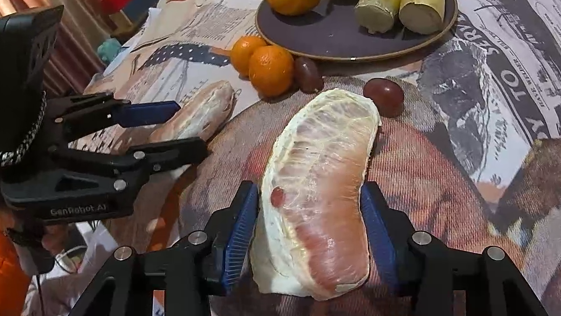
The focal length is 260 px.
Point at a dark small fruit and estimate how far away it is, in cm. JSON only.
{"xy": [387, 96], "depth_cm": 14.9}
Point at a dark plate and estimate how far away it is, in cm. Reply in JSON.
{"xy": [326, 33], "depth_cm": 21.9}
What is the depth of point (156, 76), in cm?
24.4
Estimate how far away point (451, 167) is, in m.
0.12
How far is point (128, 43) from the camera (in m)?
0.74
